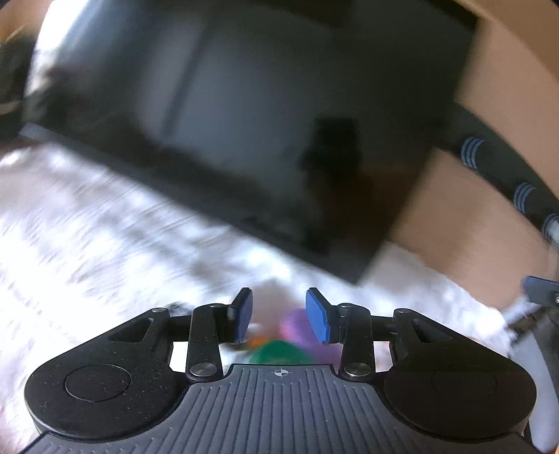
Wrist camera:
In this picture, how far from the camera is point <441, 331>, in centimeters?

Approximately 7.2 centimeters

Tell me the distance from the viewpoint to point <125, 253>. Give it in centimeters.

Approximately 29.2 centimeters

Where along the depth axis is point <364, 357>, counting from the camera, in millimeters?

Approximately 65 millimeters

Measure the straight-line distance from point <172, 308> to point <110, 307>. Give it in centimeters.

Approximately 7.7 centimeters

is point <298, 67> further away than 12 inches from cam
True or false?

False

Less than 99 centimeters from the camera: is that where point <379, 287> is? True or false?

True

